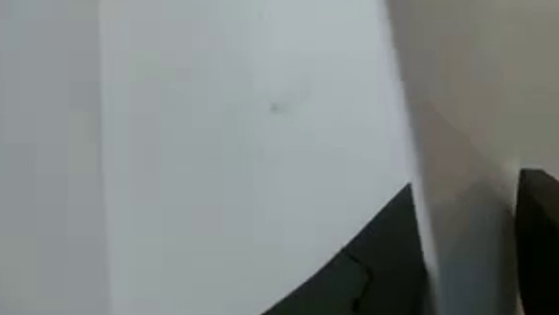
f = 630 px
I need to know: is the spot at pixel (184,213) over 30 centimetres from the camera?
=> no
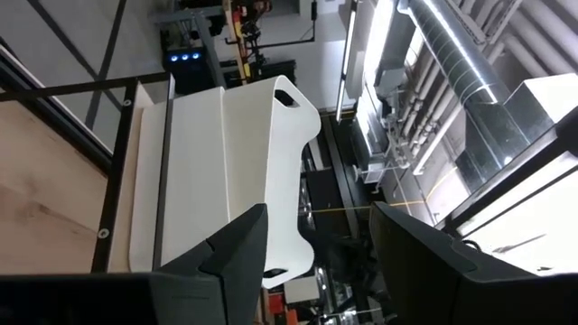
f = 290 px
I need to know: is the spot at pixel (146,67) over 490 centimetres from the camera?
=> no
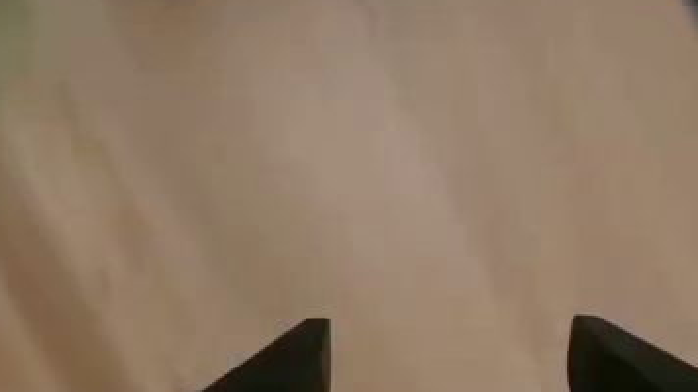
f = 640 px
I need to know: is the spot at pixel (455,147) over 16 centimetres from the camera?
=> yes
